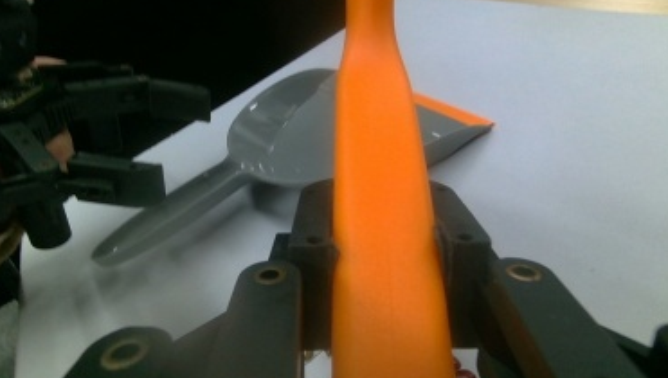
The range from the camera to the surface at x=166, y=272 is 0.264 meters.
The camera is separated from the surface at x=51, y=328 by 0.262 meters.
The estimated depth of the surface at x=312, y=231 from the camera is 0.080 meters.
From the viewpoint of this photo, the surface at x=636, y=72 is 0.252 meters away.
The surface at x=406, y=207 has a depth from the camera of 0.080 meters.
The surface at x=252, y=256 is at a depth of 0.248 meters.
